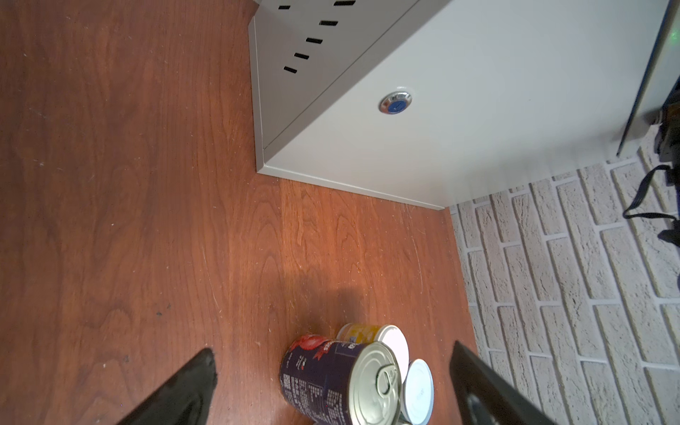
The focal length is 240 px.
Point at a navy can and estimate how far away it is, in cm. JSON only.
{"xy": [338, 378], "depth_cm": 20.4}
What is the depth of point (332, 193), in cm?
38.3
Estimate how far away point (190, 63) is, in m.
0.27
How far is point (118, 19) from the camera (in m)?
0.23
